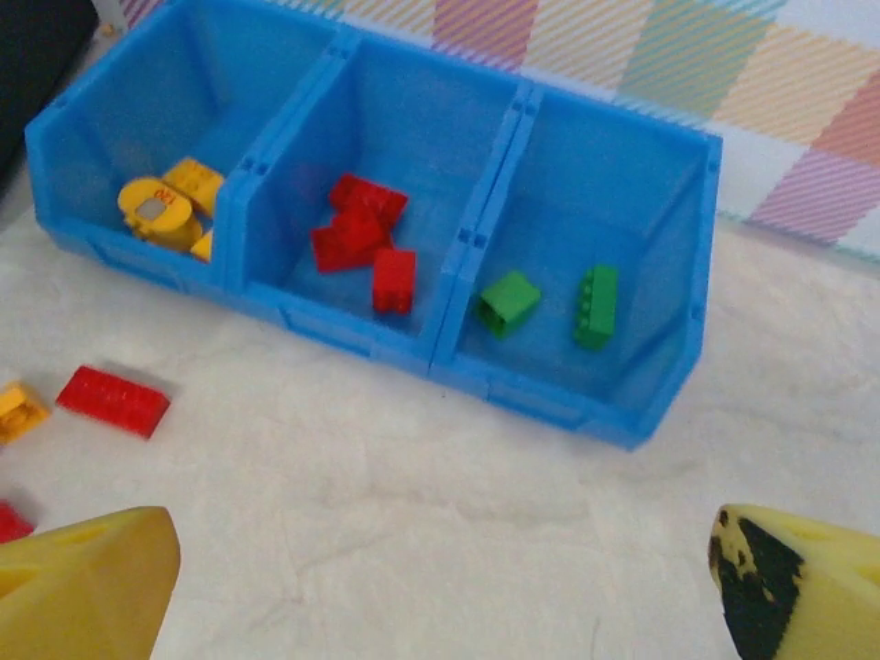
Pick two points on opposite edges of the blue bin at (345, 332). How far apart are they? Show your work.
True size ~ 45.7 cm
Edge pixels: (56, 100), (706, 302)
Size in the image = sqrt((706 - 56)**2 + (302 - 100)**2) = 681 px
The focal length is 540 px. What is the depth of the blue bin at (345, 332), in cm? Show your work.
Distance from the camera = focal length * true size / size in the image = 540 * 45.7 / 681 = 36.2 cm
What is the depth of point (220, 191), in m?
0.34
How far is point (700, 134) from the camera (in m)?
0.41
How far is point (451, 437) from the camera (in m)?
0.40
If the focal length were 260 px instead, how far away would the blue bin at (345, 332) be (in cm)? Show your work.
Distance from the camera = focal length * true size / size in the image = 260 * 45.7 / 681 = 17.4 cm
